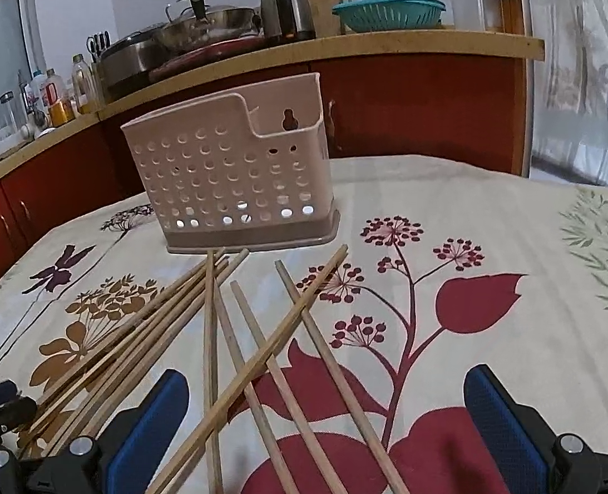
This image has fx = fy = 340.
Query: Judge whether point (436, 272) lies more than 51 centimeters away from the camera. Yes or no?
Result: No.
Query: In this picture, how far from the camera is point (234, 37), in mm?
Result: 854 millimeters, roughly.
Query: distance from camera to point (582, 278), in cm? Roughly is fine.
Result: Depth: 20 centimeters.
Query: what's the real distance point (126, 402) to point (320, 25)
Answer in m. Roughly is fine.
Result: Around 1.09 meters, point to point.
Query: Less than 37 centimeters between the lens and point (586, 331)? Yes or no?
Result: Yes.
